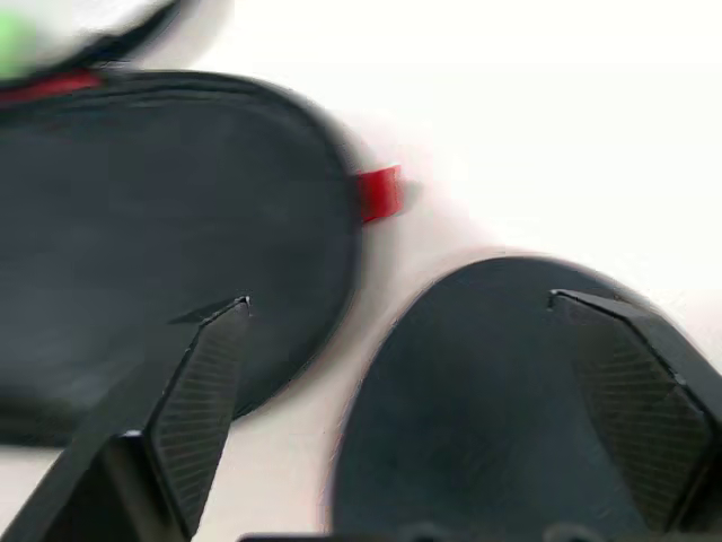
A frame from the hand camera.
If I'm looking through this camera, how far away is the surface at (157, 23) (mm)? By my estimate, the surface at (157, 23) is 242 millimetres from the camera.
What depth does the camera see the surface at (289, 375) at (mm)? The surface at (289, 375) has a depth from the camera of 157 millimetres.
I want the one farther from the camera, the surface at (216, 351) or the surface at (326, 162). Of the two, the surface at (216, 351) and the surface at (326, 162), the farther is the surface at (326, 162).
